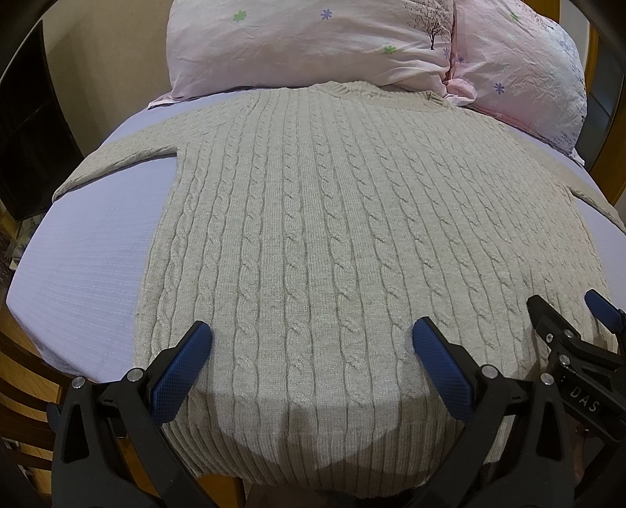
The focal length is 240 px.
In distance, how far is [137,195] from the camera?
0.175 metres

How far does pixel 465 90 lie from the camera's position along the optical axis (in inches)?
11.63

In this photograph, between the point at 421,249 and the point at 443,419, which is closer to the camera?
the point at 443,419

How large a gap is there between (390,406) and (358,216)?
0.364 ft

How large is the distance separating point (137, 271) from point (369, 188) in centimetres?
17.1

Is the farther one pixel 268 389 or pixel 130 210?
pixel 130 210

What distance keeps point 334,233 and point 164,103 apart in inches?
18.57

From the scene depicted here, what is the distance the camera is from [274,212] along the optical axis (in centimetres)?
15.2

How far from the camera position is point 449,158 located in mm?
197

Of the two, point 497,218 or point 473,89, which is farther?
point 473,89

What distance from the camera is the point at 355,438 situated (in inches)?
3.22

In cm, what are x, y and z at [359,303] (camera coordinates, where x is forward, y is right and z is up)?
(11.7, 2.5, -2.2)

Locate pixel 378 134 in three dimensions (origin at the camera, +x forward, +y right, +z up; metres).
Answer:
(0.216, 0.070, 0.126)

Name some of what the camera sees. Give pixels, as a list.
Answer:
- beige cable-knit sweater [313, 219]
- lilac bed sheet [86, 250]

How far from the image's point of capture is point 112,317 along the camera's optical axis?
0.360ft

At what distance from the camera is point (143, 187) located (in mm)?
182

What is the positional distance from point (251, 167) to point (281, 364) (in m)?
0.151

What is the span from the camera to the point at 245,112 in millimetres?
255
